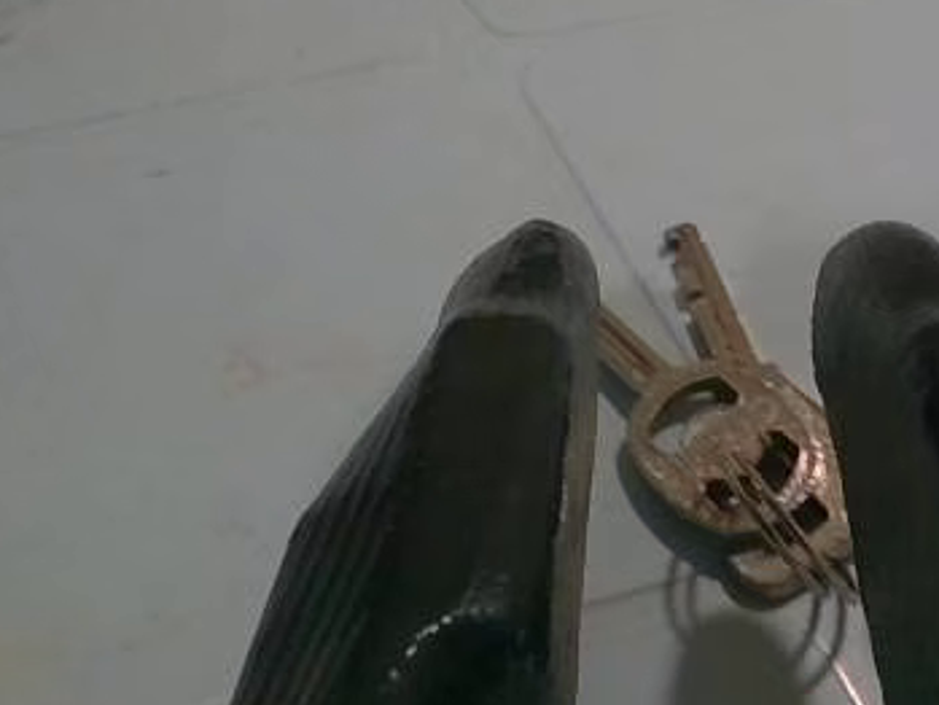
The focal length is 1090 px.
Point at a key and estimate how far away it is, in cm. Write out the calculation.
Pixel: (725, 437)
Endpoints: (654, 485), (796, 388)
Span in the image = √((796 - 654)² + (485 - 388)²) = 172 px
True span ≈ 2.1 cm
Depth = focal length · true span / span in the image = 1090 · 2.1 / 172 = 13.3 cm
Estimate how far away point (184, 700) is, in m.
0.109
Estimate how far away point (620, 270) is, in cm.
15.1
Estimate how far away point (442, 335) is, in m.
0.081
